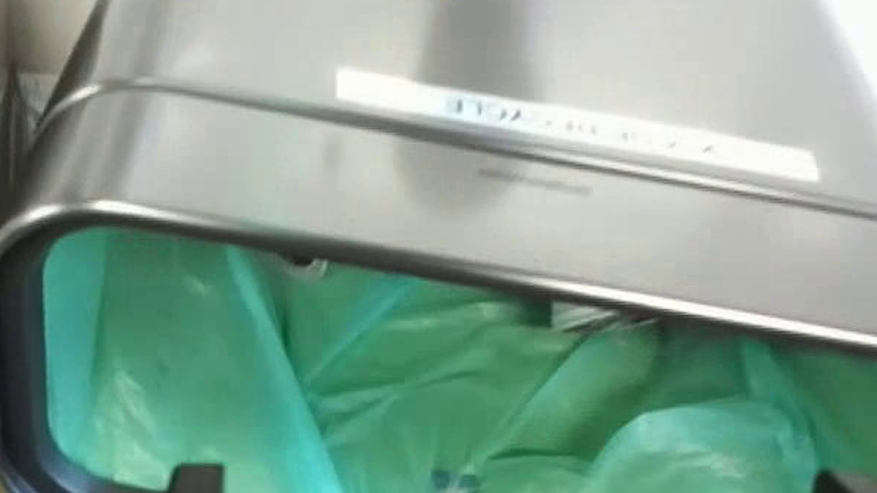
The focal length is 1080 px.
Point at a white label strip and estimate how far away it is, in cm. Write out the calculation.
Location: (380, 91)
Endpoints: (335, 84), (817, 167)
Size in pixels = sqrt((817 - 335)^2 + (167 - 84)^2) = 489 px
Real size ≈ 12.0 cm
Depth = focal length * real size / size in pixels = 1080 * 12.0 / 489 = 26.5 cm
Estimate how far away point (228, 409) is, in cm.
31.7
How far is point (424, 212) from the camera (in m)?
0.232
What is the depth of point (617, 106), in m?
0.273
